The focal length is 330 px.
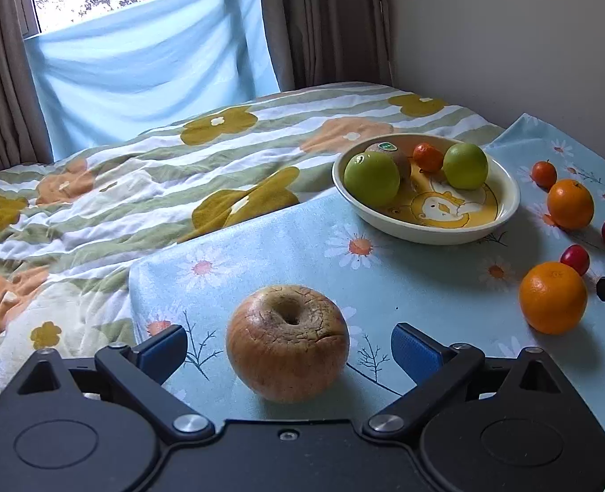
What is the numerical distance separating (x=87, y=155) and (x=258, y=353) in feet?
3.892

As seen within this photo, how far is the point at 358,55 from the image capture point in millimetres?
1416

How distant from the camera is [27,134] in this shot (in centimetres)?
101.8

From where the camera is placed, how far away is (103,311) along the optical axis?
505mm

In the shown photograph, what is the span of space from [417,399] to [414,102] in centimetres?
119.6

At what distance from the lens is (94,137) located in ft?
4.182

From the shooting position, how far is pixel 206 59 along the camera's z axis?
4.328 ft

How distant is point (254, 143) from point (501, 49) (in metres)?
0.922

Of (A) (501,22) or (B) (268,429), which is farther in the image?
(A) (501,22)

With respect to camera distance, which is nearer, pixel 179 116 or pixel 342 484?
pixel 342 484

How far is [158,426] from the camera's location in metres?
0.059

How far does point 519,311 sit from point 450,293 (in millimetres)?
63

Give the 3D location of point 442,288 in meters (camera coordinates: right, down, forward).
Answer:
(0.114, 0.034, 0.252)

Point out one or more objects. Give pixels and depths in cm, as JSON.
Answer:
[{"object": "wrinkled apple", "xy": [287, 343], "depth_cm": 16.4}]

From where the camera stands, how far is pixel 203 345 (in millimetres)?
234

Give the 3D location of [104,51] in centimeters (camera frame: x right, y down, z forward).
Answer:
(-86.1, -87.0, 108.3)

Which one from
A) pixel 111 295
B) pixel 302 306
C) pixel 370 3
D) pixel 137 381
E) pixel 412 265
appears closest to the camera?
pixel 137 381

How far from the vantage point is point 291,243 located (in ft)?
1.022
